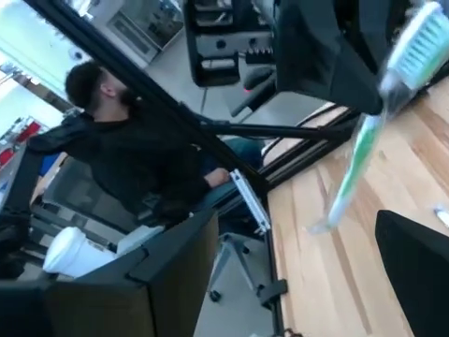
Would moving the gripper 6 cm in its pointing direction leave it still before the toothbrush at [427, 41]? no
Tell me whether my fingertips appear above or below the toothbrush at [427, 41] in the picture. below
